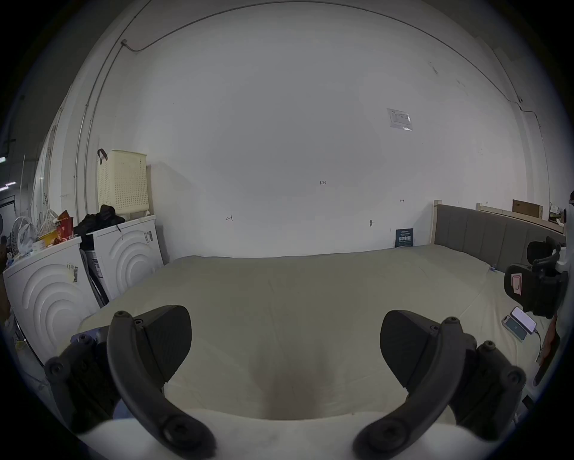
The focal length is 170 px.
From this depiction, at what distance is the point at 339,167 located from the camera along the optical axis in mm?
1024

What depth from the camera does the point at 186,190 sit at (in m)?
1.08

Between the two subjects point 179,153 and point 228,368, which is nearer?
point 228,368

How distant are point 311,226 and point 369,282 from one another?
54.5 cm

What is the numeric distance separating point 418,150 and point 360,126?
52.1 cm

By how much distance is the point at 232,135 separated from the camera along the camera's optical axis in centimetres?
99.6

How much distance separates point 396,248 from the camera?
3.385 ft

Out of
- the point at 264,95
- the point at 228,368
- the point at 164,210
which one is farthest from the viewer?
the point at 164,210

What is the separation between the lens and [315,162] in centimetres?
102.3

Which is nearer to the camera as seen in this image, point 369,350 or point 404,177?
point 369,350

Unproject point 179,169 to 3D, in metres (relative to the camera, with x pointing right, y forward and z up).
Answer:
(-0.807, 1.046, 0.460)

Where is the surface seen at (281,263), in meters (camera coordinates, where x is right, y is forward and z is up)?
(-0.039, 0.984, -0.190)

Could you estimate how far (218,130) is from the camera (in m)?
0.99

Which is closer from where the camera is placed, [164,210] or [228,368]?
[228,368]

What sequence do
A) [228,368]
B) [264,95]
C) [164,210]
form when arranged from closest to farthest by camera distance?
[228,368] < [264,95] < [164,210]

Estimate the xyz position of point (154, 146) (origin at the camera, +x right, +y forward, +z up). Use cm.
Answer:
(-110.8, 100.3, 69.8)

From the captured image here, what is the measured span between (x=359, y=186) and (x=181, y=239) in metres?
1.36

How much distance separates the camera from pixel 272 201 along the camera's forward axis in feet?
3.54

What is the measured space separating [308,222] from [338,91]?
97.9 centimetres

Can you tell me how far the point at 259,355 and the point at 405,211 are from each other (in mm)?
1271

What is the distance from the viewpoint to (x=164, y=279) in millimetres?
759

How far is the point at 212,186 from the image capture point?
42.09 inches

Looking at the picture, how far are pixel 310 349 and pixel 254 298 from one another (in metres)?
0.32
